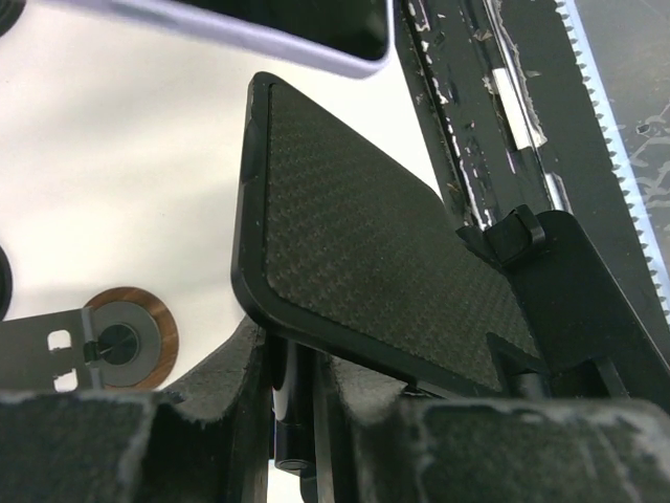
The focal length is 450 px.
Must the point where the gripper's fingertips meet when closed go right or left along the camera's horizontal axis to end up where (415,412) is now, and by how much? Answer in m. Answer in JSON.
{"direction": "right", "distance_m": 0.020}

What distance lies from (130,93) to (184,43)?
6.5 cm

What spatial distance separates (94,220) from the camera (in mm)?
378

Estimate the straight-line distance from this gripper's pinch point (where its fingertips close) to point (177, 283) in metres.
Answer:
0.26

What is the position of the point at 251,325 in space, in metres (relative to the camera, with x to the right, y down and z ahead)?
(-0.022, 0.019, 0.115)

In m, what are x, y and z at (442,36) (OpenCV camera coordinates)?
(0.089, -0.180, 0.386)

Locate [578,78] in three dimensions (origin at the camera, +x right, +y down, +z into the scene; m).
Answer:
(0.196, -0.140, 0.380)

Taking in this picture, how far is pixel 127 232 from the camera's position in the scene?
1.237ft

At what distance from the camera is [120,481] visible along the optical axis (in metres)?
0.03

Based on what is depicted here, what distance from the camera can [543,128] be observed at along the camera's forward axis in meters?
0.38

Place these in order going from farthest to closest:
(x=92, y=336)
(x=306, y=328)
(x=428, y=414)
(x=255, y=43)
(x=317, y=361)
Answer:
(x=92, y=336) → (x=255, y=43) → (x=317, y=361) → (x=306, y=328) → (x=428, y=414)

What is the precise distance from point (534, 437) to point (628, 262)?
39.9cm

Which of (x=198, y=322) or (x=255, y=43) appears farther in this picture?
(x=198, y=322)

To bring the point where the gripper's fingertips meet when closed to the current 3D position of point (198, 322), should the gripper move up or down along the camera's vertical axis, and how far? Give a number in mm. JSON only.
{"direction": "down", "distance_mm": 40}

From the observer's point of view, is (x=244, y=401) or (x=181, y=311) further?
(x=181, y=311)

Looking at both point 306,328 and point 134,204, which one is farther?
point 134,204

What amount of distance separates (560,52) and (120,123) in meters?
0.37

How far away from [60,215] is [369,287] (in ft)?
1.28

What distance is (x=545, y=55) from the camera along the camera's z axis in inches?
15.00

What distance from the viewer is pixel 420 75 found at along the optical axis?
385 mm

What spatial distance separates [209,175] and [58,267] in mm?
156

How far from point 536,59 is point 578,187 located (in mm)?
110

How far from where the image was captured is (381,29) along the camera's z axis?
0.601 ft

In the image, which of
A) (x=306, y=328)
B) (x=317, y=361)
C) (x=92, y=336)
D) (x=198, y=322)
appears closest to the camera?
(x=306, y=328)

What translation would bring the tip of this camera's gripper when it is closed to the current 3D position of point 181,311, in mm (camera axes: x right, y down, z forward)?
(-116, 32, 224)

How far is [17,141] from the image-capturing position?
1.254 feet

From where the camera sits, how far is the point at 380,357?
0.239ft
